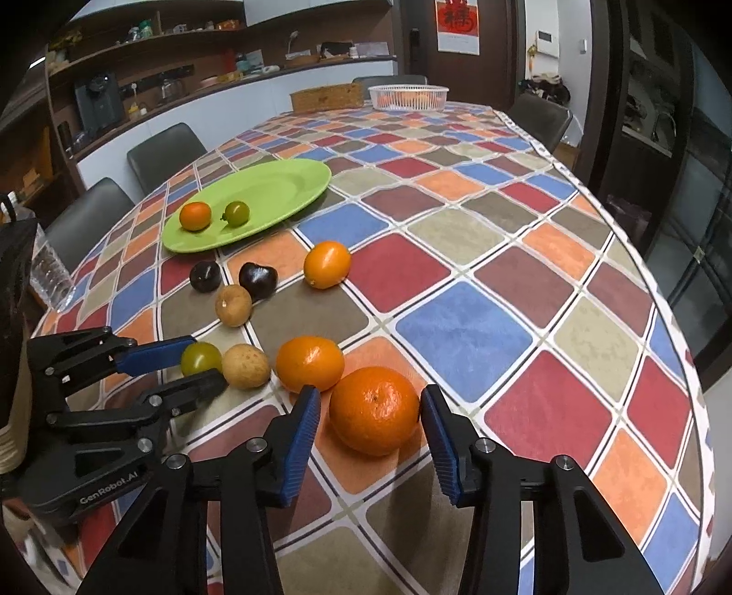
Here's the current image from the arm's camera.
What's the z-distance of point (203, 153) from the camera, in millimeters? Roughly is fine.
Answer: Somewhere near 967 millimeters.
Which lies at a shorter distance from the camera: point (534, 270) or point (237, 185)?
Answer: Point (534, 270) is closer to the camera.
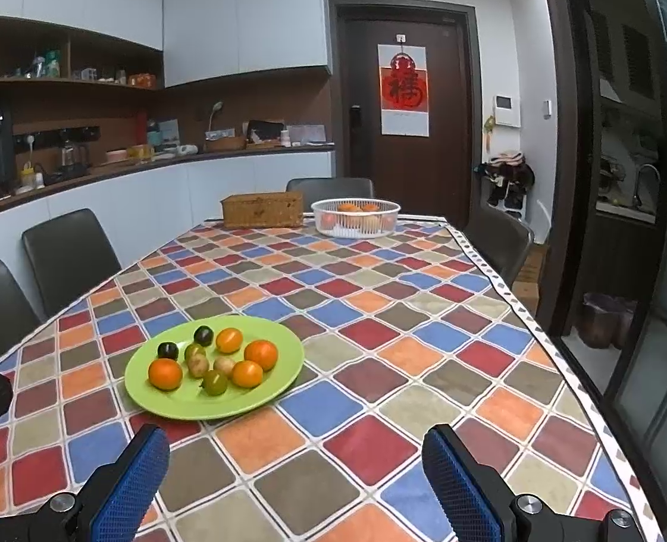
What's the z-distance of point (438, 505) from the camera, in millimeters? Roughly is fine.
Answer: Somewhere near 241 millimeters.
Which lies at a shorter distance from the camera: point (488, 303) or point (497, 526)?
Answer: Point (497, 526) is closer to the camera.
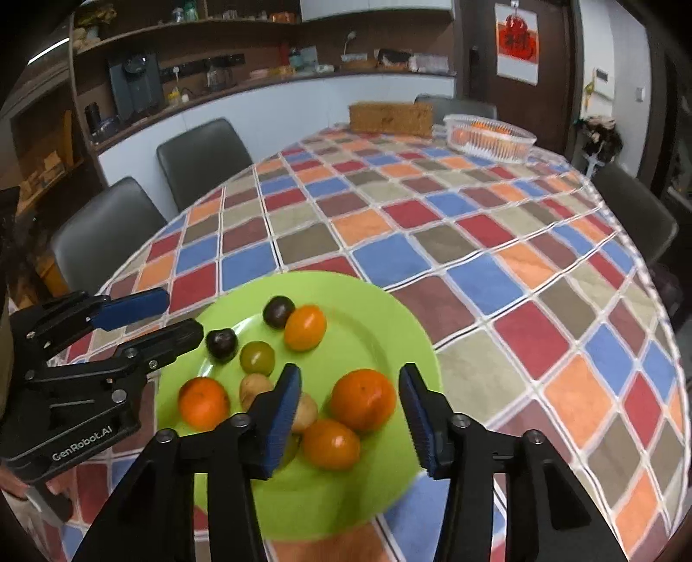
What's the z-distance of point (237, 329) from the camera, in millimeters? Roughly is fine.
Answer: Somewhere near 221 millimeters.
Which lies at a shorter distance from the camera: point (449, 307) or point (156, 261)?
Answer: Point (449, 307) is closer to the camera.
